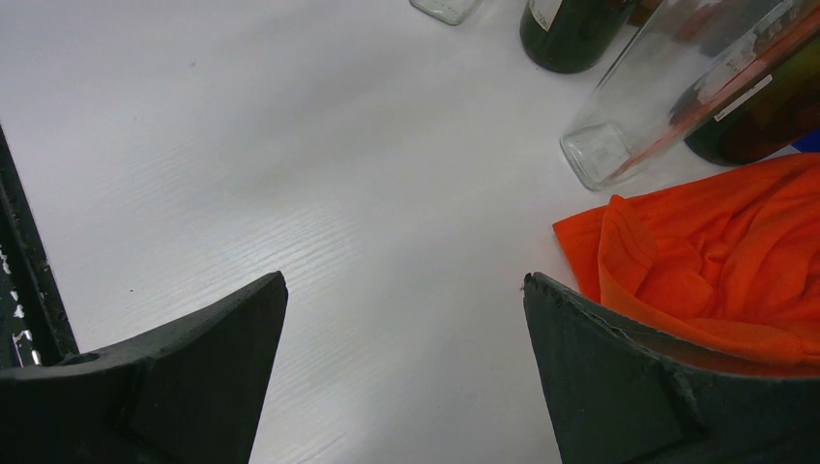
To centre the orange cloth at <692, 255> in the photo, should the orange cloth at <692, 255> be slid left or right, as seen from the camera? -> left
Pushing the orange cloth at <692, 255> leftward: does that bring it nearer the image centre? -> yes
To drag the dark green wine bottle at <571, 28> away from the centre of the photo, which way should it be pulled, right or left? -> right
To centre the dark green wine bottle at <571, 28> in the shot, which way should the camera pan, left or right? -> right
